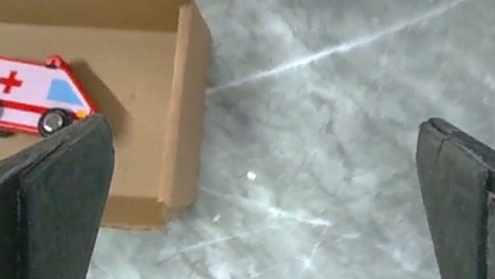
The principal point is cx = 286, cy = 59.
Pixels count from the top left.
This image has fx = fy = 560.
(1) Determine the vector, in inches, from the camera's origin to the red toy ambulance, with components along x right, y down, z forward.
Solution: (-5.4, 0.7, 10.8)
